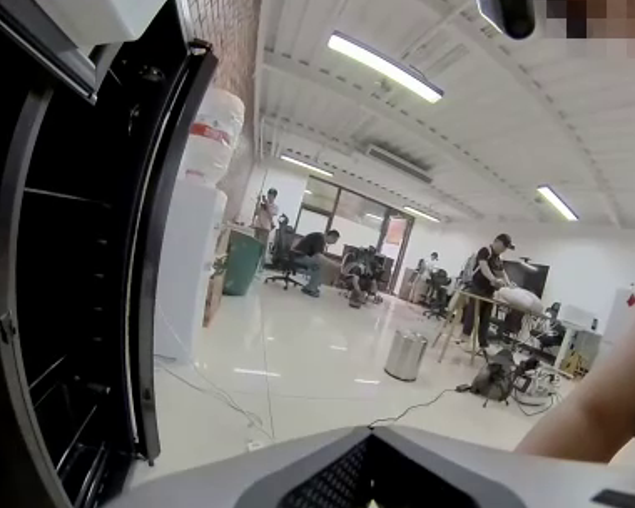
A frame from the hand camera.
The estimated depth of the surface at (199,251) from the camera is one hundred twenty-five centimetres.
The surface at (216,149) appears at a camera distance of one hundred twenty-four centimetres.
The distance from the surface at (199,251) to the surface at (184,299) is twenty-six centimetres.
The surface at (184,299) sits one hundred twenty-six centimetres from the camera.
